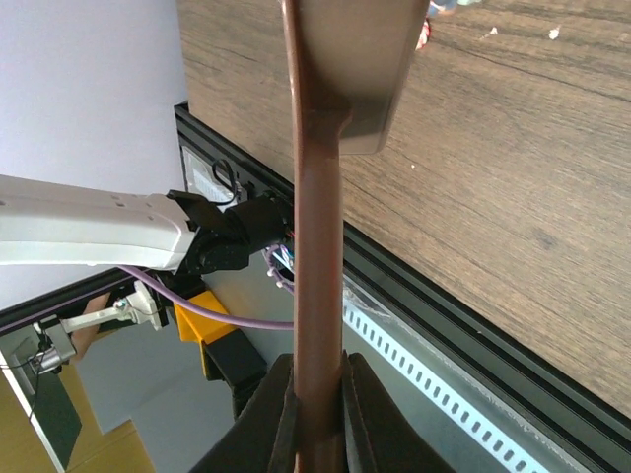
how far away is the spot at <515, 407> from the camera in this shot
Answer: 314 mm
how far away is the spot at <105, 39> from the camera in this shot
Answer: 535 mm
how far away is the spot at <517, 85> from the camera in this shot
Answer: 228 mm
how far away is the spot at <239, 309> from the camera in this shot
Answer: 759 mm
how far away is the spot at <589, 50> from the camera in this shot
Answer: 196 mm
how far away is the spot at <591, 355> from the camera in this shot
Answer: 251 mm
